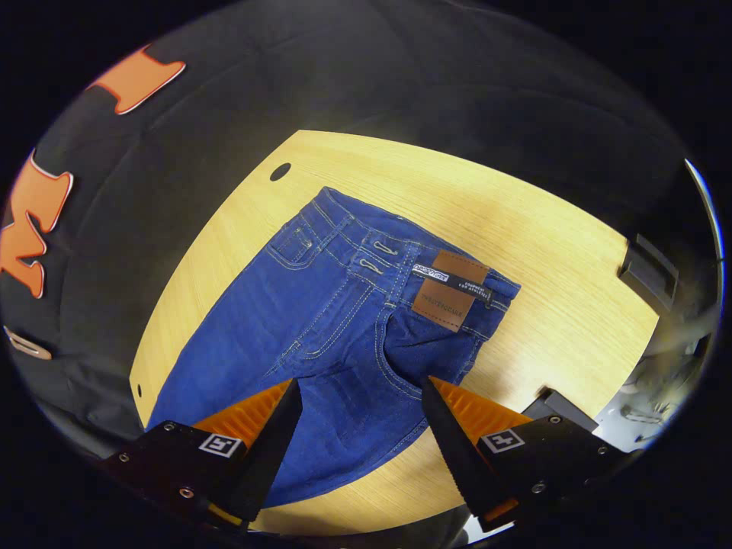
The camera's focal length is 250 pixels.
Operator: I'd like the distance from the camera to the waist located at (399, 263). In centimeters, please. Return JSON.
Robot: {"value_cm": 20.3}
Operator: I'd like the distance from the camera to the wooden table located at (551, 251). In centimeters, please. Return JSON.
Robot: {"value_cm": 18.4}
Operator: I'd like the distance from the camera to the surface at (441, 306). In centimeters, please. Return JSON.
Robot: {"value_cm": 17.1}
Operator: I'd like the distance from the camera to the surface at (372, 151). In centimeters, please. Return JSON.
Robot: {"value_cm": 35.4}
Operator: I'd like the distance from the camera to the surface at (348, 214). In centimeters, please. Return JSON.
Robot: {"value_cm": 28.7}
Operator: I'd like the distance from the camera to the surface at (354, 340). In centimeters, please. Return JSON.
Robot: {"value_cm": 21.2}
